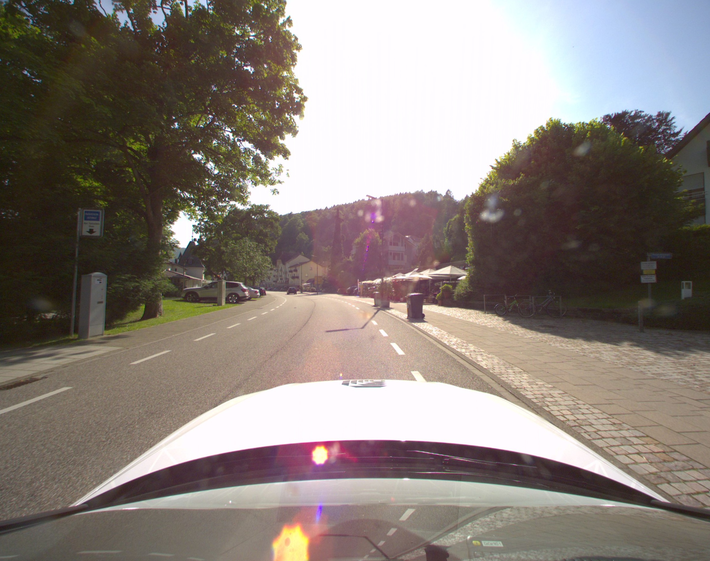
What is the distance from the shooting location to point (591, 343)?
6.17 meters

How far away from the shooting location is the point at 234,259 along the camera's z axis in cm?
2733

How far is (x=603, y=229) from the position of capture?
40.2ft

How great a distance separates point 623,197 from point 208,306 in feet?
74.9

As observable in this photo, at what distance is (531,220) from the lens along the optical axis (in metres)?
12.7

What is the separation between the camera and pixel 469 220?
15.7m

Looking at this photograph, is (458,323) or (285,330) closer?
(285,330)

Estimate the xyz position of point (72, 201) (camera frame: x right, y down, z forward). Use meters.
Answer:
(-7.91, -2.11, 7.31)

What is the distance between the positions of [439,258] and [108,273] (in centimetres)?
5085

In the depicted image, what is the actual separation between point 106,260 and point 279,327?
5464 mm

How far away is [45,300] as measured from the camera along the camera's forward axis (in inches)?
275

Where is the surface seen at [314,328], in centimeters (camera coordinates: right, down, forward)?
(-152, 165, 896)

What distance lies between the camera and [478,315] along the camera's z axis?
11.8 metres

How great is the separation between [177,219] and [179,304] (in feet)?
18.2

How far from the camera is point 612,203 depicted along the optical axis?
477 inches

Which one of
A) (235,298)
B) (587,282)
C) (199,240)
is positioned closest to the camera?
(587,282)

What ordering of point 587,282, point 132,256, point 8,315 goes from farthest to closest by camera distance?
point 587,282
point 132,256
point 8,315

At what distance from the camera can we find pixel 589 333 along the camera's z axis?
284 inches

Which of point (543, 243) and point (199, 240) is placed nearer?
point (543, 243)

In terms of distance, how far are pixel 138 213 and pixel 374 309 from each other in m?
12.6

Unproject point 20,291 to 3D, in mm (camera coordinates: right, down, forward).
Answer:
(-8238, 306, 6443)

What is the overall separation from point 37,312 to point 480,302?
55.9 ft
